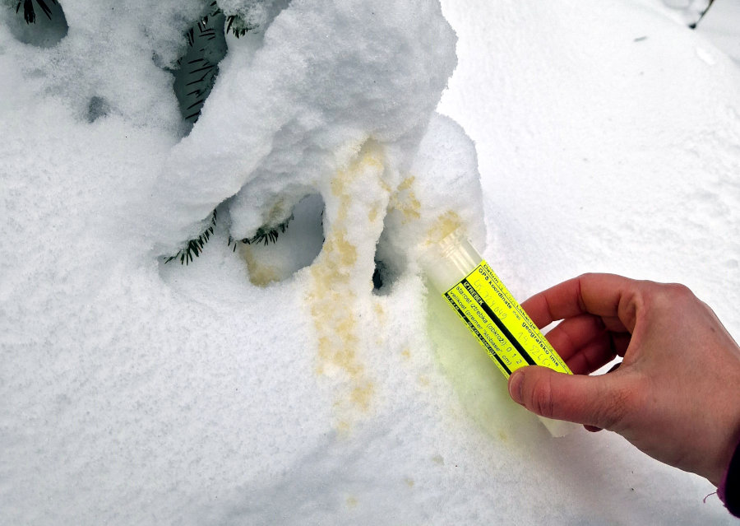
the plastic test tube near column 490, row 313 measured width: 33 millimetres.
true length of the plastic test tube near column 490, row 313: 110 millimetres.
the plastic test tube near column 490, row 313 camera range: 328 millimetres.
